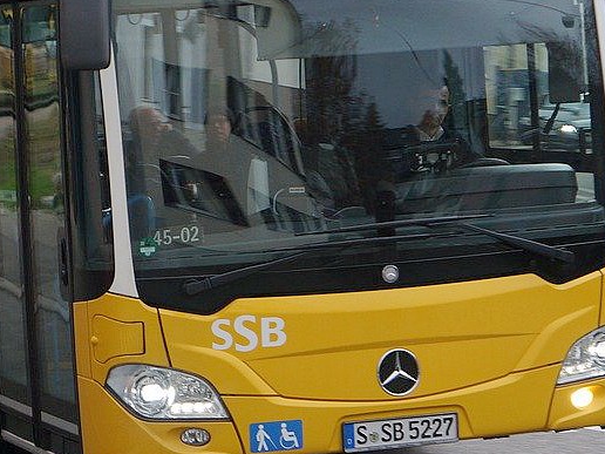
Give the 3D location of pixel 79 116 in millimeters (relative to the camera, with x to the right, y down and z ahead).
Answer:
(-853, -420, 7468)

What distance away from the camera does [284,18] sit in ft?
24.7

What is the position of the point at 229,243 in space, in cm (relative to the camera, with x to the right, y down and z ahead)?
(-28, 6, 745)

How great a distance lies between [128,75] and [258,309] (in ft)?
3.32

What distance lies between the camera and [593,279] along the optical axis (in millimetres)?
7981

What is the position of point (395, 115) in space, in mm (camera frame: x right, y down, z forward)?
(360, -431, 7609)

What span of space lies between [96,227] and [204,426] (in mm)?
857

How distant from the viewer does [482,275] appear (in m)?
7.79

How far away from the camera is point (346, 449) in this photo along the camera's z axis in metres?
7.65

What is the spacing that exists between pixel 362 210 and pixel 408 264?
0.28m

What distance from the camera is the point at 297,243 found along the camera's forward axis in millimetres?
7498

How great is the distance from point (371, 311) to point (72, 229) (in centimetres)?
119

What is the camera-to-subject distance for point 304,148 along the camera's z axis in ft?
24.6

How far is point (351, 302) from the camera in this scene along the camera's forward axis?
24.8 feet

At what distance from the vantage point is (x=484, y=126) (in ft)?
25.4

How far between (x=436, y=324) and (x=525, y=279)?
16.7 inches

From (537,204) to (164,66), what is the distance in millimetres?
1626

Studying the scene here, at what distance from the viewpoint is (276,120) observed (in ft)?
24.5
